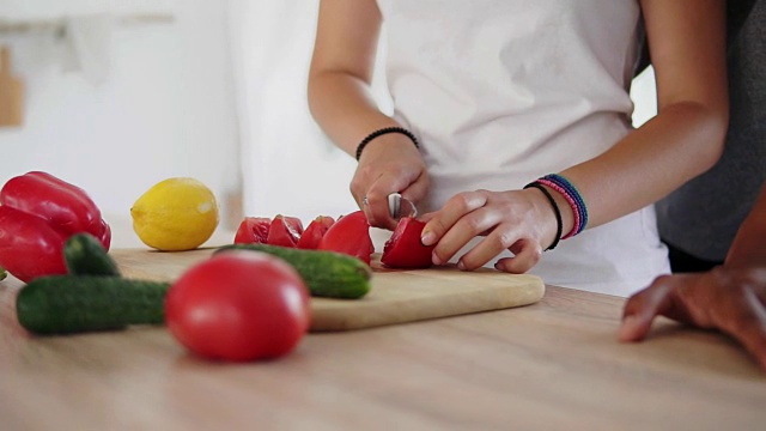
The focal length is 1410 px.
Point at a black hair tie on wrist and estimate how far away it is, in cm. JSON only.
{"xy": [554, 210], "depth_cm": 119.8}
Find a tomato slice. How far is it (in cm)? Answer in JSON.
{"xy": [350, 236], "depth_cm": 120.4}
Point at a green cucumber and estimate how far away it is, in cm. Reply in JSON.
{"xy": [320, 269], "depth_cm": 99.3}
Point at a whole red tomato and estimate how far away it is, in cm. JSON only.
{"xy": [238, 307], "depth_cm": 85.4}
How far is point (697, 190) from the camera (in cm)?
145.8
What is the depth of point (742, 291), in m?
0.943
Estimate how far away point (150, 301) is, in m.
0.949
